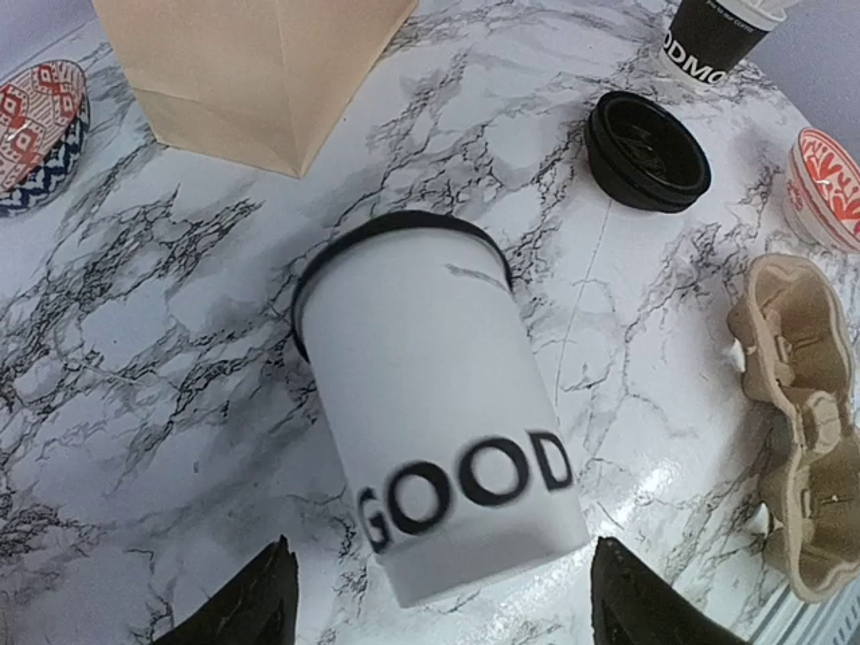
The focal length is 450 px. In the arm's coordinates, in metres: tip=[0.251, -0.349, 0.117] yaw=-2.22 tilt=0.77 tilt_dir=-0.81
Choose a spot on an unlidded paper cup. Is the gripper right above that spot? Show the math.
Unlidded paper cup: at (440, 413)
Spot straight below the gripper: (432, 556)
Offset right in the image ≈ 0.002 m
Offset up in the image ≈ 0.038 m
Image right, in the arm's axes = (cos(yaw), sin(yaw)) = (cos(-2.22), sin(-2.22)) = (-0.605, -0.797)
Image up, in the arm's axes = (-sin(yaw), cos(yaw)) = (0.797, -0.605)
Move = offset right * image right + offset up * image up = 0.002 * (-0.605, -0.797) + 0.038 * (0.797, -0.605) = (0.029, -0.025) m
New position = tip + move = (0.251, -0.349) + (0.029, -0.025) = (0.280, -0.374) m
Distance to move = sqrt(0.029^2 + (-0.025)^2) = 0.038 m
Lined up (within 0.02 m)? 0.038 >= 0.02, so no
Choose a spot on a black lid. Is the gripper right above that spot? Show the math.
Black lid: at (642, 133)
Spot straight below the gripper: (432, 556)
Offset right in the image ≈ 0.154 m
Offset up in the image ≈ 0.232 m
Image right, in the arm's axes = (cos(yaw), sin(yaw)) = (cos(-2.22), sin(-2.22)) = (-0.605, -0.797)
Image up, in the arm's axes = (-sin(yaw), cos(yaw)) = (0.797, -0.605)
Move = offset right * image right + offset up * image up = 0.154 * (-0.605, -0.797) + 0.232 * (0.797, -0.605) = (0.092, -0.263) m
New position = tip + move = (0.251, -0.349) + (0.092, -0.263) = (0.343, -0.612) m
Distance to move = sqrt(0.092^2 + (-0.263)^2) = 0.279 m
Lined up (within 0.02 m)? 0.279 >= 0.02, so no
